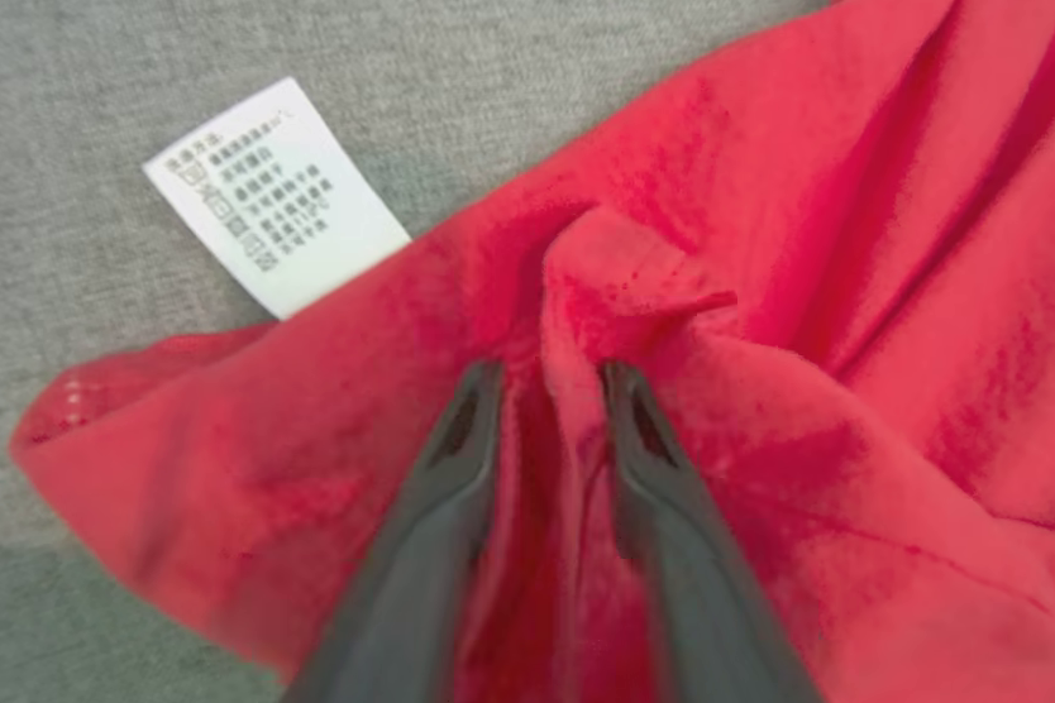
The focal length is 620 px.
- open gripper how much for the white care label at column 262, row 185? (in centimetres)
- approximately 2.7 cm
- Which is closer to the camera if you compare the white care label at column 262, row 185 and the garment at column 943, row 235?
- the white care label
